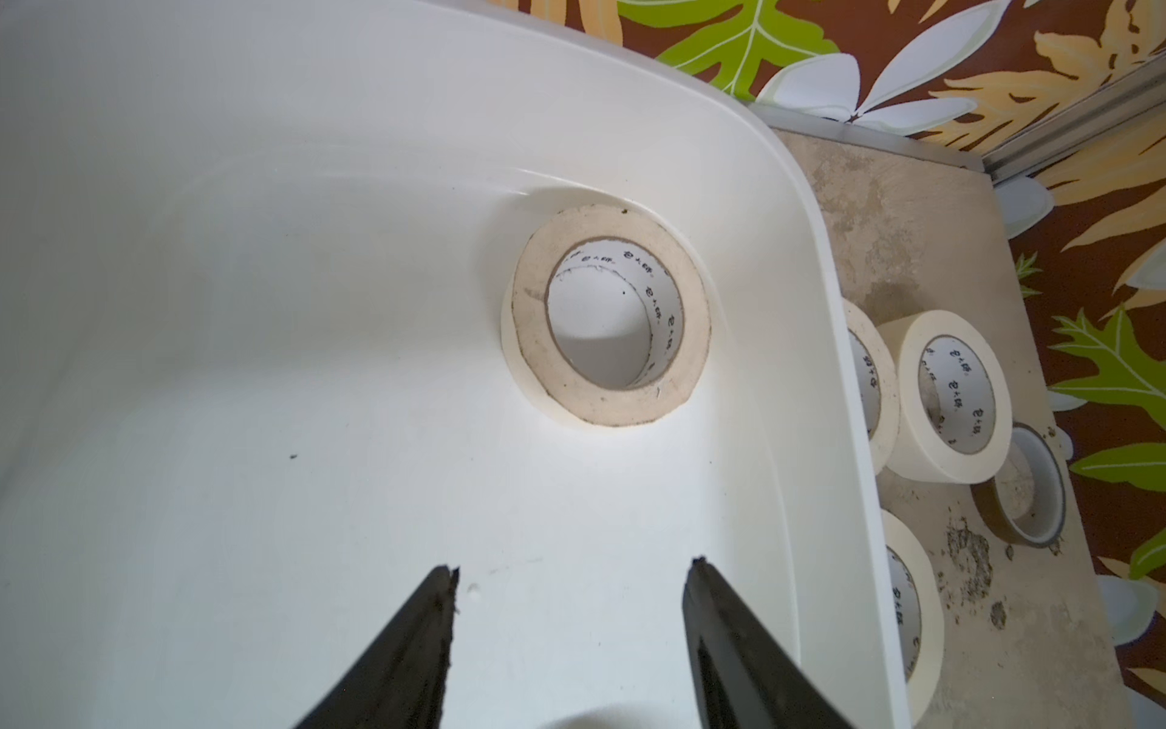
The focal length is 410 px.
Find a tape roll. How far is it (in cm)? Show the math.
Pixel: (965, 441)
Opposite edges: (940, 310), (952, 482)
Size in the image = √((952 - 940)² + (482 - 310)²) = 172 px
Actual size ≈ 11.7 cm
Distance from the camera = focal length × actual size / size in the image = 410 × 11.7 / 172 = 27.9 cm
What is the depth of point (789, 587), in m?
0.207
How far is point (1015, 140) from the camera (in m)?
0.446
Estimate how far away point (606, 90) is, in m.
0.197
